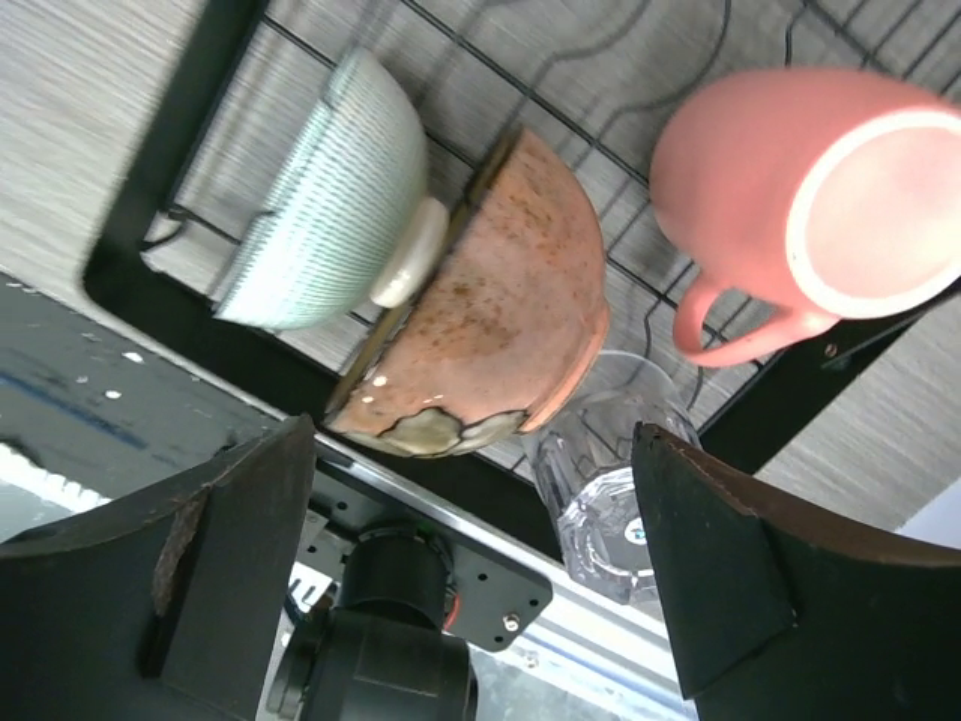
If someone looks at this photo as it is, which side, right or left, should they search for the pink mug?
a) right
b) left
a) right
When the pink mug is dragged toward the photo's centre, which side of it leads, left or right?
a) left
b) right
a) left
